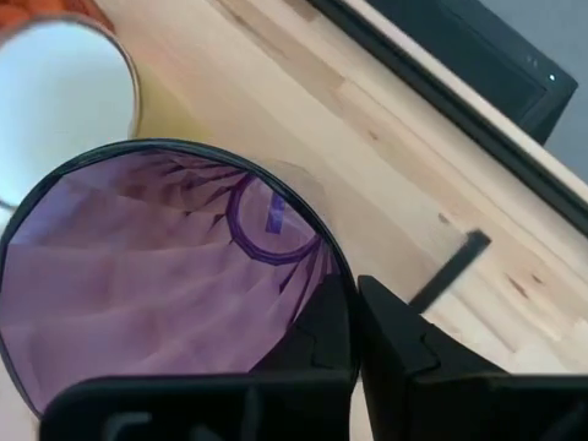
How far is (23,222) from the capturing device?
0.123 meters

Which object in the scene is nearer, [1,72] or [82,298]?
[82,298]

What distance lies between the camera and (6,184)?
0.654ft

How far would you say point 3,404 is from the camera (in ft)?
1.613

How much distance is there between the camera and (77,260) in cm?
13.4

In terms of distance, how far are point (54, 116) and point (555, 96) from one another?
793mm

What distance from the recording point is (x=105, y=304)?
0.137 metres

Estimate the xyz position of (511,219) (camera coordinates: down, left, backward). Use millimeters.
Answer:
(-1, -231, -405)

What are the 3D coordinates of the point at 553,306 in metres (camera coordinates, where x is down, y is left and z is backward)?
(0.090, -0.269, -0.391)

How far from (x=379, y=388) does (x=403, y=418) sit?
15 millimetres

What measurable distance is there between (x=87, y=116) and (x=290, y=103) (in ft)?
0.483

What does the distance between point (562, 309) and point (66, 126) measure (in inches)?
17.83

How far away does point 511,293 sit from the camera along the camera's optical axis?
399 mm

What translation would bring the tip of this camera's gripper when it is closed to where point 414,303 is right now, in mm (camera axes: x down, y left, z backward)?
(32, -58, -135)

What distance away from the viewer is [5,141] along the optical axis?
0.660 feet

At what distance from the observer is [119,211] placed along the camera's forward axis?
0.137m

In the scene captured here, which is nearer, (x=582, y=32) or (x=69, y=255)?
(x=69, y=255)

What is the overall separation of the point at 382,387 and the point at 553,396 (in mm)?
43

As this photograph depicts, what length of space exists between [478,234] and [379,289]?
0.174 meters

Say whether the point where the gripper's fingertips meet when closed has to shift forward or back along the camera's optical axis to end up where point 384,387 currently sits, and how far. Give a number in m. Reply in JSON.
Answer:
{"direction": "back", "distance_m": 0.037}

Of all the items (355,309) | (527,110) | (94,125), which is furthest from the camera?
(527,110)

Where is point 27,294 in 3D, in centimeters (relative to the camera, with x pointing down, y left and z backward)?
(2.3, 8.1, -12.6)

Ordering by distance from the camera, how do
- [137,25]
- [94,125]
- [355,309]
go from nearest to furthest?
[355,309] < [94,125] < [137,25]

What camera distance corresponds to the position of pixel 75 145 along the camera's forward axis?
0.640 ft

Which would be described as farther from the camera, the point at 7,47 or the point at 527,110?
the point at 527,110

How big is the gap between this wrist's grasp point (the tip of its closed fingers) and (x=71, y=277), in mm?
93

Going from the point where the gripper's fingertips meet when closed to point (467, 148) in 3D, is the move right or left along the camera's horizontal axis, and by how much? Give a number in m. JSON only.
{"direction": "right", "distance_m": 0.170}
